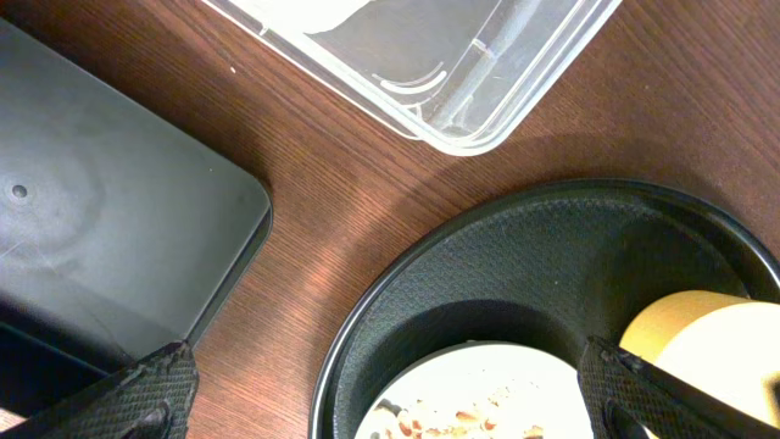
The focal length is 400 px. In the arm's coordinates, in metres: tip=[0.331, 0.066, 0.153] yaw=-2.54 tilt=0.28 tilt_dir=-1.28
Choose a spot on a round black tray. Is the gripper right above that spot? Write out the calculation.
Round black tray: at (538, 273)
Going straight down, the gripper lands at: (367, 223)
Gap right in the picture: about 0.118 m
Gap up in the picture: about -0.035 m
Picture right, in the arm's axes = (cos(yaw), sin(yaw)) = (cos(-2.54), sin(-2.54)) = (-0.824, -0.566)
Picture up, in the arm's axes = (-sin(yaw), cos(yaw)) = (0.566, -0.824)
Move = gap right * picture right + gap up * picture up = 0.118 * (-0.824, -0.566) + (-0.035) * (0.566, -0.824) = (-0.117, -0.038) m
New position = tip + move = (0.331, 0.066) + (-0.117, -0.038) = (0.214, 0.028) m
Distance to move = sqrt((-0.117)^2 + (-0.038)^2) = 0.123 m
Lined up (within 0.02 m)? 0.123 >= 0.02, so no
